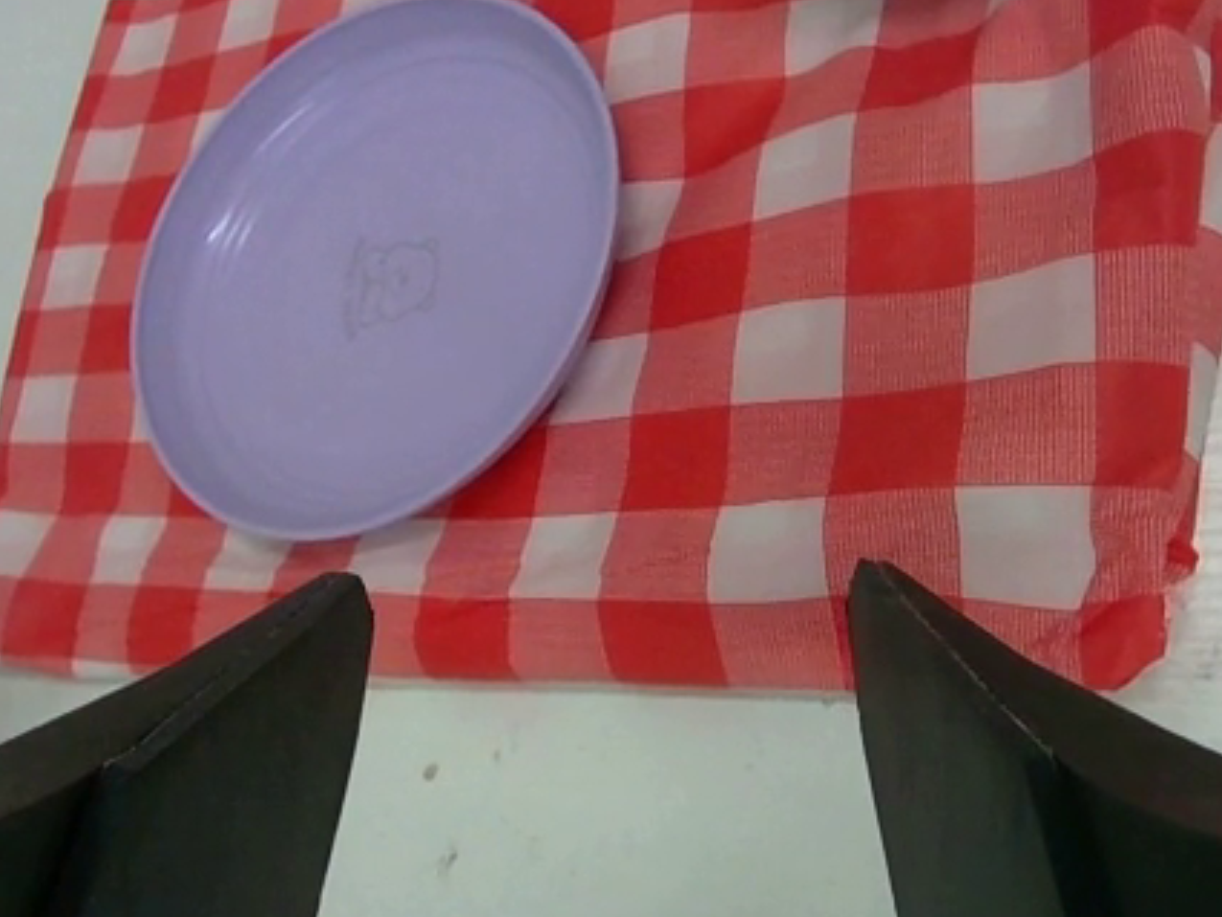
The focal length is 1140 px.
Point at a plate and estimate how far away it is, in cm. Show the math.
Pixel: (369, 291)
Edge pixels: (170, 475), (585, 60)
Size in pixels = sqrt((585 - 170)^2 + (475 - 60)^2) = 587 px
Actual size ≈ 19.7 cm
Distance from the camera = focal length * actual size / size in pixels = 1140 * 19.7 / 587 = 38.3 cm
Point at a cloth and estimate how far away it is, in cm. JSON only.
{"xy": [912, 323], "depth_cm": 29.5}
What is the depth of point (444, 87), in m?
0.408
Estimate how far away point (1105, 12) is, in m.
0.283
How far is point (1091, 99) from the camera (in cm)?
28.1
